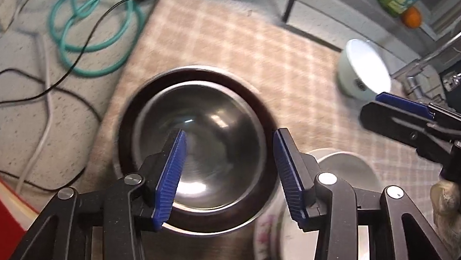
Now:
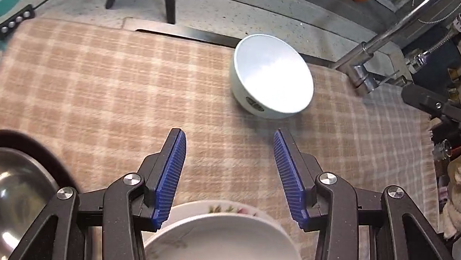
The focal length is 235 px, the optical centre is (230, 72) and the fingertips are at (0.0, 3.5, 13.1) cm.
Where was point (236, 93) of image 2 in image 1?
[344, 79]
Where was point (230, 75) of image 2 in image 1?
[338, 66]
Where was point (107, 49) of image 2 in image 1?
[249, 30]
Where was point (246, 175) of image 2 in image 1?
[345, 140]
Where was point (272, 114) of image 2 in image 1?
[369, 95]
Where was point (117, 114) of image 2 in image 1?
[264, 80]
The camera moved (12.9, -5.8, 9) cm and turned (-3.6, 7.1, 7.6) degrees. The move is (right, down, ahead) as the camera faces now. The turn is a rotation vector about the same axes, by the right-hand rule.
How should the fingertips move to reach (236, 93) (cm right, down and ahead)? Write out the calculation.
Same point in image 1: (344, 79)
Lens distortion: too large to triangulate
Depth ≈ 26.7 cm
Right of the camera = (x − centre x) × depth / focal length = (236 − 230) × 26.7 / 235 = 0.7 cm
Down from the camera = (y − centre y) × depth / focal length = (93 − 72) × 26.7 / 235 = 2.4 cm
Offset = (right, down, depth) − fingertips = (0.7, 2.4, 26.7) − (0.0, 3.5, 13.1) = (0.7, -1.1, 13.6) cm
If I closed now, would that point be between the fingertips? no
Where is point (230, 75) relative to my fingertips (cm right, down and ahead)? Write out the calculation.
Same point in image 1: (338, 66)
Lens distortion: too large to triangulate
Depth ≈ 26.8 cm
Right of the camera = (x − centre x) × depth / focal length = (230 − 230) × 26.8 / 235 = 0.0 cm
Down from the camera = (y − centre y) × depth / focal length = (75 − 72) × 26.8 / 235 = 0.3 cm
Offset = (right, down, depth) − fingertips = (0.0, 0.3, 26.8) − (0.0, 3.5, 13.1) = (0.0, -3.2, 13.7) cm
If I closed now, would that point be between the fingertips? no
